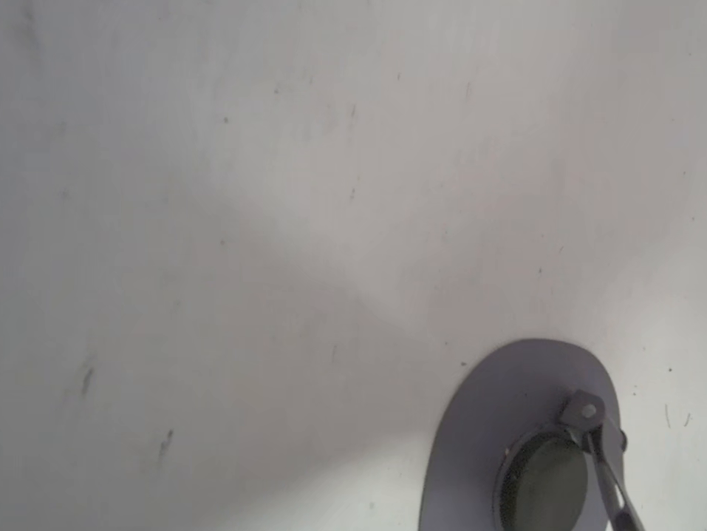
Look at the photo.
The spot at column 660, row 247 is how far from the camera, in cm?
about 17.0 centimeters
Can you tell how far the spot at column 591, row 76 is from the camera, in cm?
about 14.9 centimeters
Where along the depth axis is the spot at column 643, row 160, counting from the camera, in cm?
about 16.4 centimeters
How far do you reckon the spot at column 643, row 160 is from the spot at column 70, row 498, in cm?
about 18.1 centimeters
What's the distance to the spot at column 444, row 118 from the camera position, in cm?
about 12.2 centimeters
How far is the spot at column 488, row 302 located from the spot at column 660, row 247, in cm?
about 9.0 centimeters
